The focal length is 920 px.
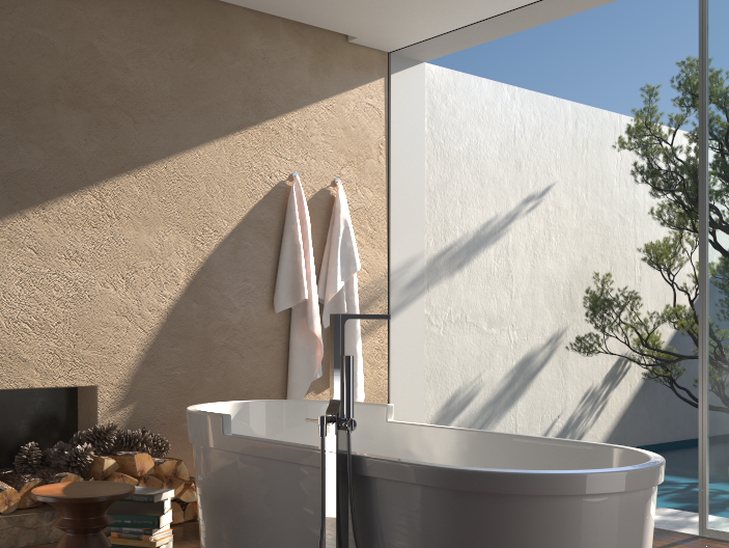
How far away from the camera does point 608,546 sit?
2599 millimetres

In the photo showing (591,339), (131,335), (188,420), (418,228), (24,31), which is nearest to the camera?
(188,420)

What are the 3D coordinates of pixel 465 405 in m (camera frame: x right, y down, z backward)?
(0.76, 0.99, -6.95)

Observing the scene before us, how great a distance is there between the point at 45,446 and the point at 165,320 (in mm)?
977

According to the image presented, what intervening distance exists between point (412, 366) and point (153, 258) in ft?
7.20

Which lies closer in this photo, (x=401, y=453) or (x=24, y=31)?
(x=401, y=453)

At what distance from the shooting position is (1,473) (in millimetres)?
4609

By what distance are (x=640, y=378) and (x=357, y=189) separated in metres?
3.75

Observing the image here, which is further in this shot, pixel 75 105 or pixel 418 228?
pixel 418 228

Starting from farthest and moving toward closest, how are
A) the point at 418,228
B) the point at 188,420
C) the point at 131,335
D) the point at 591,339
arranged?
the point at 591,339, the point at 418,228, the point at 131,335, the point at 188,420

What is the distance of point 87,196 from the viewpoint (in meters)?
4.98

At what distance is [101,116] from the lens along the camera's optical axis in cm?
506

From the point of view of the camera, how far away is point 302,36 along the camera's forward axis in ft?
19.9

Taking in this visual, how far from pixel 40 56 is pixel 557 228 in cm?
451

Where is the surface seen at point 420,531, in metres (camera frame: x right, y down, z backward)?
(0.17, 0.77, -2.71)

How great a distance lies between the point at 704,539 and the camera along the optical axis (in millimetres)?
4609

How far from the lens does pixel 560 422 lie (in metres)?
7.73

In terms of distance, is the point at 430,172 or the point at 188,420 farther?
the point at 430,172

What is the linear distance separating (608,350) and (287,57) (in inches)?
140

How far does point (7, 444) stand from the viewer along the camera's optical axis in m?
4.82

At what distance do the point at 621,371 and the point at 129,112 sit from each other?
5.15 metres

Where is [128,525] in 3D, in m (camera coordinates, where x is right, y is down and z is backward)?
(-1.03, 1.10, -3.89)

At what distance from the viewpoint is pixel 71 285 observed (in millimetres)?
4881
